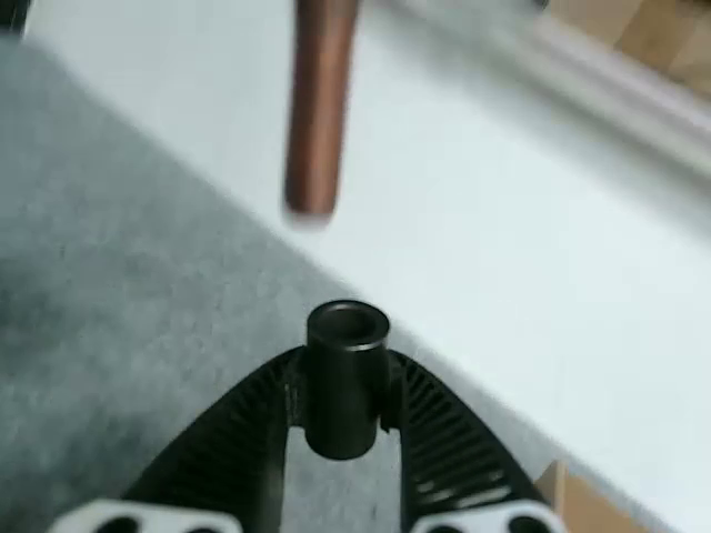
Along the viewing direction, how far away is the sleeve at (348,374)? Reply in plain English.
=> That's 0.112 m.
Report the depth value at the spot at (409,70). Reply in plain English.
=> Roughly 0.444 m from the viewpoint.
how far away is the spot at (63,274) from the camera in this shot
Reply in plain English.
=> About 0.298 m from the camera.
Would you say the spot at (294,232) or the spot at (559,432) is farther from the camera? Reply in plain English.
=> Looks like the spot at (294,232).
